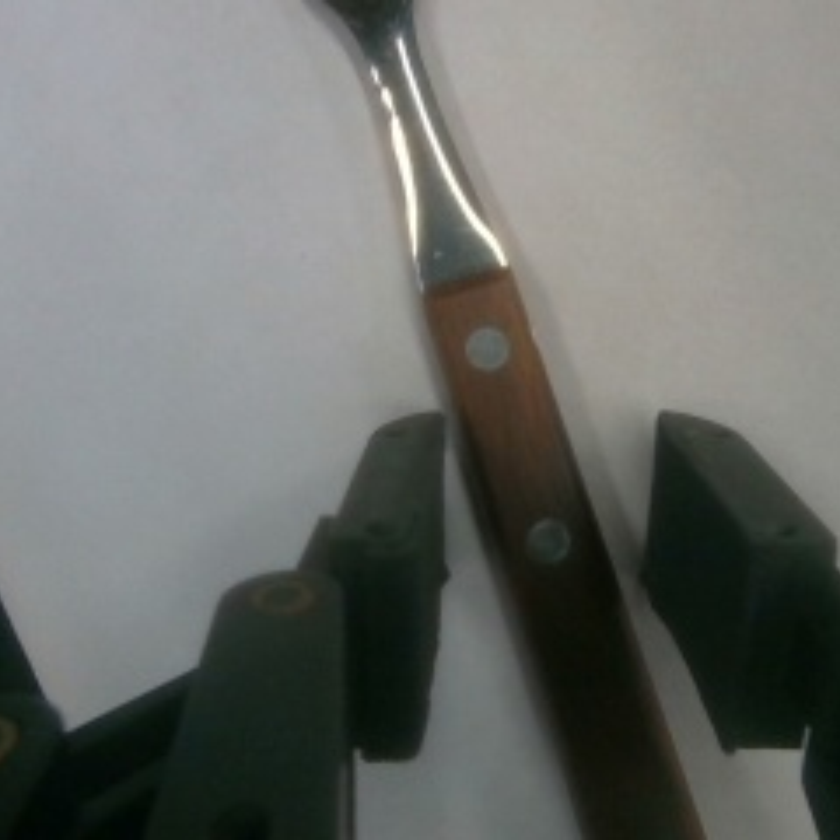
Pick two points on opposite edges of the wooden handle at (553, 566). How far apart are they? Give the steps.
Real size ≈ 1.3 cm
Edges: (506, 582), (602, 550)
Size in pixels = √((602 - 506)² + (582 - 550)²) = 101 px
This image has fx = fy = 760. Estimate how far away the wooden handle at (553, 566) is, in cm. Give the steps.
Distance = focal length · real size / size in pixels = 760 · 1.3 / 101 = 9.8 cm
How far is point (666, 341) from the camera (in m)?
0.112
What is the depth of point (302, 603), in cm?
6.7
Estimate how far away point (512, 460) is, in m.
0.094
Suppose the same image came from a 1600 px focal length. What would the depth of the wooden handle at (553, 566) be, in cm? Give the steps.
Distance = focal length · real size / size in pixels = 1600 · 1.3 / 101 = 20.6 cm
